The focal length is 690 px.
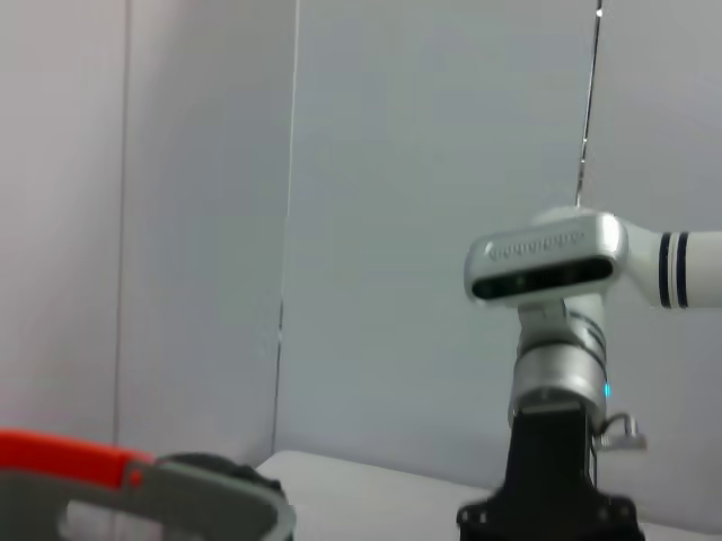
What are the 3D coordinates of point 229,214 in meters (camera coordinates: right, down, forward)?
(-0.144, -0.070, 0.799)

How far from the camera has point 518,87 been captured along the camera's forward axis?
855 millimetres

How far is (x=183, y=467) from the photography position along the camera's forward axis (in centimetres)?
42.4

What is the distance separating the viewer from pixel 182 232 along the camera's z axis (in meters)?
0.704

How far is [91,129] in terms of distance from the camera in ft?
1.835

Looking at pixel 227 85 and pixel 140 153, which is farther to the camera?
pixel 227 85

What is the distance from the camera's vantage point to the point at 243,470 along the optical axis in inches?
23.61

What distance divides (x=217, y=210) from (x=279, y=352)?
0.933 feet

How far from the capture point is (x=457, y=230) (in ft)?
2.911

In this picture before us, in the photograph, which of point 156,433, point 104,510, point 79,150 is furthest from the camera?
point 156,433

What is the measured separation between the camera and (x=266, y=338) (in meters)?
0.940

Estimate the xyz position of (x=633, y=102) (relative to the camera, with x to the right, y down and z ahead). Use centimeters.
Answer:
(33.1, -20.5, 82.1)

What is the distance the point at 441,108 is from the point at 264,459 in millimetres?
537

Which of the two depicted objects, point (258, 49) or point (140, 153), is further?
point (258, 49)

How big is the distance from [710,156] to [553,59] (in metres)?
0.214

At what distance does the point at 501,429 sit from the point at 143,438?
0.449 meters

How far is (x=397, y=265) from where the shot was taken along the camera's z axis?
916 mm

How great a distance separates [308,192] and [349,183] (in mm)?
60

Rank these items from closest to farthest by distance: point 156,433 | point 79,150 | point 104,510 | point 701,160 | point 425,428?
point 104,510 → point 79,150 → point 156,433 → point 701,160 → point 425,428

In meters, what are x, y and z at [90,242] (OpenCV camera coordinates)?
(-0.217, -0.027, 0.572)

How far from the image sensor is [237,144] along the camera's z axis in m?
0.801

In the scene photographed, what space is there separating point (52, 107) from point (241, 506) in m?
0.327
